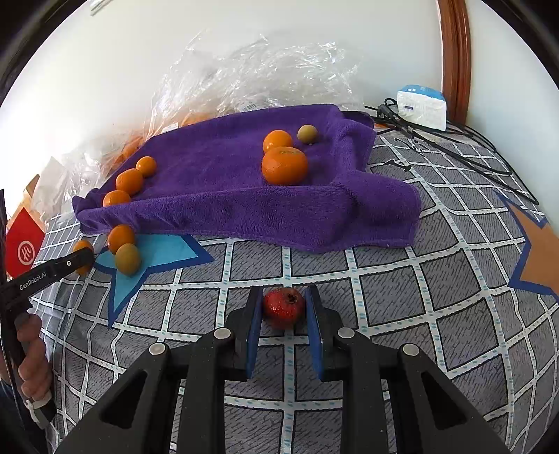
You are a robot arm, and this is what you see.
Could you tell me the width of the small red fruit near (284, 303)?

Looks like 21 mm.

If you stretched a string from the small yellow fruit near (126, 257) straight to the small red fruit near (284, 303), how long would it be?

Around 144 mm.

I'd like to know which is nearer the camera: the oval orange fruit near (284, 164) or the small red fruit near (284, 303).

That's the small red fruit.

